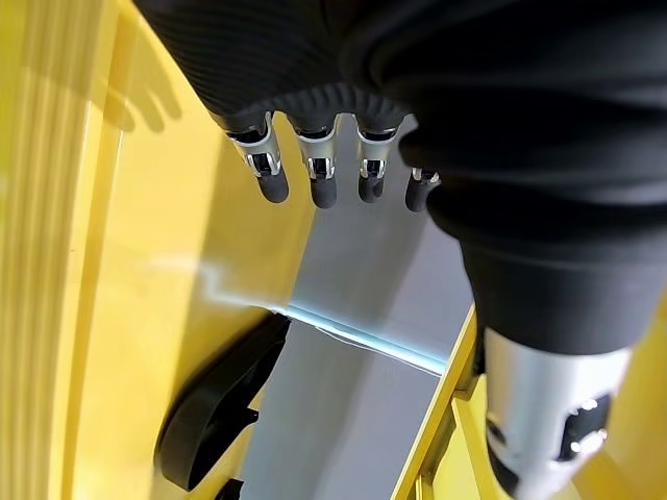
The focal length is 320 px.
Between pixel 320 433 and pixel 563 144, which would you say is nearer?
pixel 563 144

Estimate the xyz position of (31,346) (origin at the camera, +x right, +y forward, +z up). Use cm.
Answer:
(-15.1, 15.9, -3.8)

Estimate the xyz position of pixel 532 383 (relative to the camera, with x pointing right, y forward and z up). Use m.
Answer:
(0.037, 0.063, -0.022)

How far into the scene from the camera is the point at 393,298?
0.870m

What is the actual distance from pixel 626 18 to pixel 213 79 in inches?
3.22

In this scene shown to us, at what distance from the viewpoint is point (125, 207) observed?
169mm

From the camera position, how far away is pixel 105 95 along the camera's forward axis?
0.138 m

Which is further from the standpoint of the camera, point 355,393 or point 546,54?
point 355,393

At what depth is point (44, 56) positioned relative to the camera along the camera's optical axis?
0.422 ft

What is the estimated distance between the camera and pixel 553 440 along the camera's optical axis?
67 millimetres

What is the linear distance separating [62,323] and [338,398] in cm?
83.6

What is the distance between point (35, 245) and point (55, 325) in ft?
0.128

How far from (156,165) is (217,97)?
4.44 inches

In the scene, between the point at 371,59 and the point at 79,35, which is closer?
the point at 371,59

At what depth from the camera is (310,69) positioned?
0.248ft

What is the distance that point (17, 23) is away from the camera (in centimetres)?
12.5

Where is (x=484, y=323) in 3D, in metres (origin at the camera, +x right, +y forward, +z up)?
(0.029, 0.067, -0.011)

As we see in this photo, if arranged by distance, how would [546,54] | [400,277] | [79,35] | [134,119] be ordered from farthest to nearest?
1. [400,277]
2. [134,119]
3. [79,35]
4. [546,54]

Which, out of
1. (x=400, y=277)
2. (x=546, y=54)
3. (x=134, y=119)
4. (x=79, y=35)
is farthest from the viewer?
(x=400, y=277)

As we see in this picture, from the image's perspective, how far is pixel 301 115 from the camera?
0.100 m

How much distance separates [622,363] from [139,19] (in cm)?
20.1

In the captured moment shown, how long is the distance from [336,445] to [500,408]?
977 mm

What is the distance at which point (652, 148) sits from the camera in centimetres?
4.2
